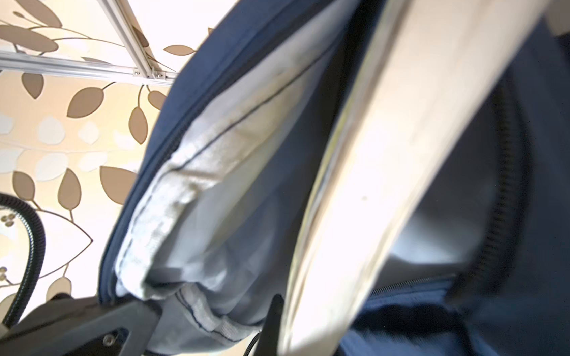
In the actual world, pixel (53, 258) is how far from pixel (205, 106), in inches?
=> 33.6 in
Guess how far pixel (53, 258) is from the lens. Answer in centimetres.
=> 64.1 cm
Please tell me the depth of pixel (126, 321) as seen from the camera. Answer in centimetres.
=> 12.8 cm
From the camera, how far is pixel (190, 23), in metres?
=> 0.569 m
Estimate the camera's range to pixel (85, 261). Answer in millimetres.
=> 656 mm
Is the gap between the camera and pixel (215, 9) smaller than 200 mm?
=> no
